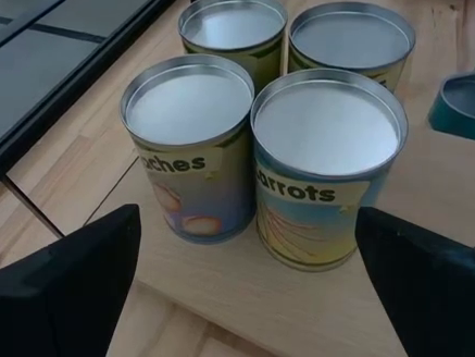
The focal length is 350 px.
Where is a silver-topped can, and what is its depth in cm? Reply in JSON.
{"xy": [353, 36], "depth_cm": 19.9}
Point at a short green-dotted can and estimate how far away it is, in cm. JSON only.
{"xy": [233, 23], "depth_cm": 21.6}
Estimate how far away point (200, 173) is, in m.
0.17
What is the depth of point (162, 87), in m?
0.18
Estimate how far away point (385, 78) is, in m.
0.18
